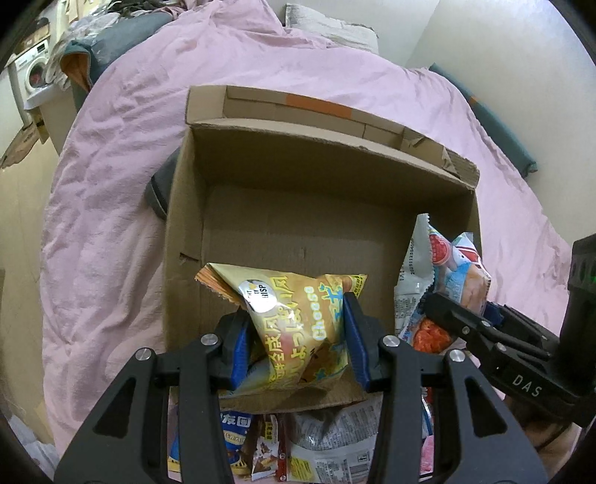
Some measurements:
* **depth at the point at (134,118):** 25.0 centimetres.
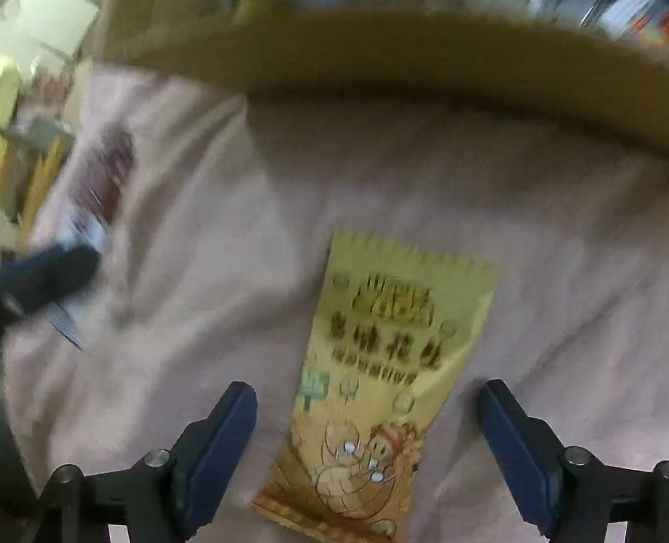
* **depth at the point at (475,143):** 11.7 centimetres.
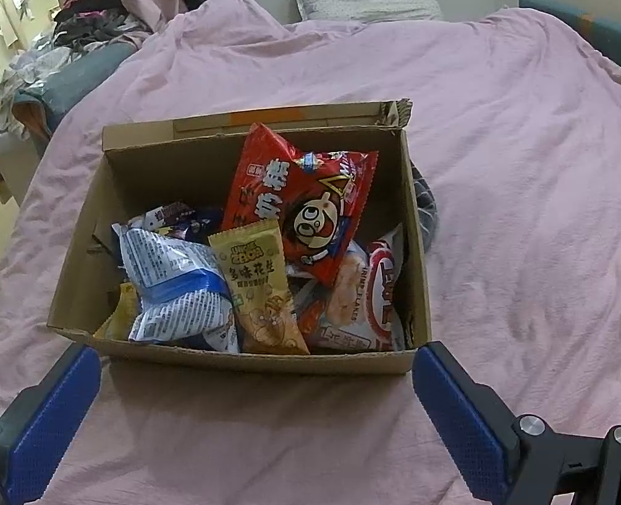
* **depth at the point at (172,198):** 38.0 centimetres.
